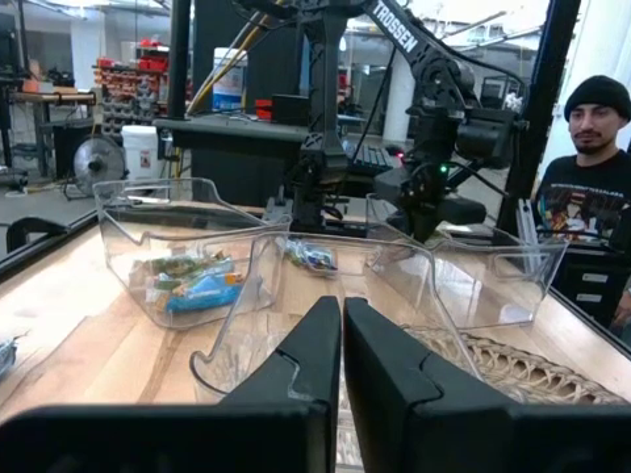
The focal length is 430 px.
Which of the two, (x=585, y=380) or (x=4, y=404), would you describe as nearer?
(x=4, y=404)

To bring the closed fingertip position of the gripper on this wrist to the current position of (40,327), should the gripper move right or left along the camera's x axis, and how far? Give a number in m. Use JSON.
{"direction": "left", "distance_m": 0.291}

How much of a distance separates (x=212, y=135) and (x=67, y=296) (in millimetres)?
623

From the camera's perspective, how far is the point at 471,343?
50.4cm

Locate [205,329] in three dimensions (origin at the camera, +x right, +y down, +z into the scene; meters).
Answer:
(-0.120, 0.101, 0.460)

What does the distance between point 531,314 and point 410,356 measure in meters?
0.598

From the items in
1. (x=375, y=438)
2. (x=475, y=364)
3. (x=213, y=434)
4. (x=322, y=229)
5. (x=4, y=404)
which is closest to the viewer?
(x=213, y=434)

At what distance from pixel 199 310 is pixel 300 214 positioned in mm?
356

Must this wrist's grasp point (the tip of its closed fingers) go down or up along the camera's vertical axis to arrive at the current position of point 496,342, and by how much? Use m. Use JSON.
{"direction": "down", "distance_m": 0.107}

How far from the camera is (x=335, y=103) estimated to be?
69.0 cm

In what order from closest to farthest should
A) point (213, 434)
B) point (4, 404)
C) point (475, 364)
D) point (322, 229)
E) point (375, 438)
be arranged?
point (213, 434)
point (375, 438)
point (4, 404)
point (475, 364)
point (322, 229)

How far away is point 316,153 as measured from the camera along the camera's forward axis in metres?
0.722

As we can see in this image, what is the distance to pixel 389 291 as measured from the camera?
604 millimetres

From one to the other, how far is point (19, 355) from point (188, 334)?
0.155 m

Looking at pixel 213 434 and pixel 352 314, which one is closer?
pixel 213 434

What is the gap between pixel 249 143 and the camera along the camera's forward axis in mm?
1017

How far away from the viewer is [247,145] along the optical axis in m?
1.018

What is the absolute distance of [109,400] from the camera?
1.120 ft

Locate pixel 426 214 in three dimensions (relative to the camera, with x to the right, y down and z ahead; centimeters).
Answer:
(15.9, -3.1, 61.9)

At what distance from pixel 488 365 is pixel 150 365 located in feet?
1.154

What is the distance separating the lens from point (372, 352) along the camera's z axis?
0.076 meters

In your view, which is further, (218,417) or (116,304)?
(116,304)

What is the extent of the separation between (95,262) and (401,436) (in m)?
0.609

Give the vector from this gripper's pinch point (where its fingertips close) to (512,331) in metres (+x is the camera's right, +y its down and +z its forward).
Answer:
(0.248, 0.104, 0.448)

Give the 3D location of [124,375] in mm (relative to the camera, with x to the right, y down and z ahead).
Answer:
(-172, 124, 373)

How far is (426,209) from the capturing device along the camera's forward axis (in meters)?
0.616

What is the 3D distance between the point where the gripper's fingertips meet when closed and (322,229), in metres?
0.703
